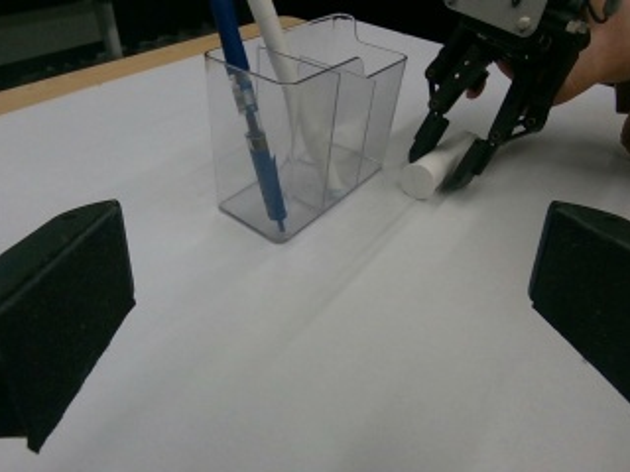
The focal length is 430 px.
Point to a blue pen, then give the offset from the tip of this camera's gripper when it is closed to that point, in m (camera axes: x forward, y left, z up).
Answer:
(256,138), offset (0.116, 0.037, 0.054)

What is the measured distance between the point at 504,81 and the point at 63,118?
462 mm

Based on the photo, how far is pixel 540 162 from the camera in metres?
0.365

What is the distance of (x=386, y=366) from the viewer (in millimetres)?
206

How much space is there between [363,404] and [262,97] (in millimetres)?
152

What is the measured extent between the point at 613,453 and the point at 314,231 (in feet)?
0.605

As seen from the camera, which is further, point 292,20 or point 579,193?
point 292,20

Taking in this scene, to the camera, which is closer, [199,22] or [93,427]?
[93,427]

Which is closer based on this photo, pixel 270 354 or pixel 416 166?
pixel 270 354

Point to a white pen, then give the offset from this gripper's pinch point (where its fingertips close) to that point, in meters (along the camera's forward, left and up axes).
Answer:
(288, 67), offset (0.133, 0.021, 0.099)

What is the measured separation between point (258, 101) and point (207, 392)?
140 millimetres

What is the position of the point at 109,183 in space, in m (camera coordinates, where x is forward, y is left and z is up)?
(0.300, 0.147, 0.037)

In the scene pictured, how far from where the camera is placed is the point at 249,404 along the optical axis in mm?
186

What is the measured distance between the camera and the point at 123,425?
17.4cm

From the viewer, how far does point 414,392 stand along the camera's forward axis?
0.648ft

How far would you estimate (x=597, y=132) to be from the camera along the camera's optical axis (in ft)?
1.365

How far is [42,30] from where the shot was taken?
4.874ft

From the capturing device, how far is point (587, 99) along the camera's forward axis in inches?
18.59

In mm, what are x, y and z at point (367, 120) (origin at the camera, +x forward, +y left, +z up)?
(278, -33, 74)
